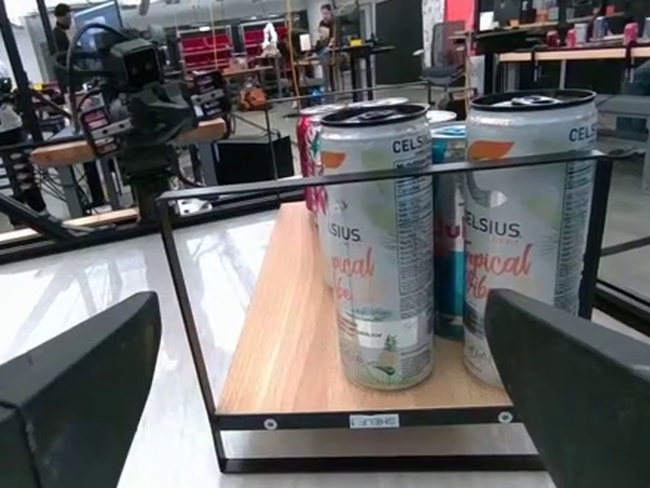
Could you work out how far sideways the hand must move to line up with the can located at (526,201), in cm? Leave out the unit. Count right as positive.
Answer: 10.6
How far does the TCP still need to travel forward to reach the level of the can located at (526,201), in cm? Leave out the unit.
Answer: 12.0
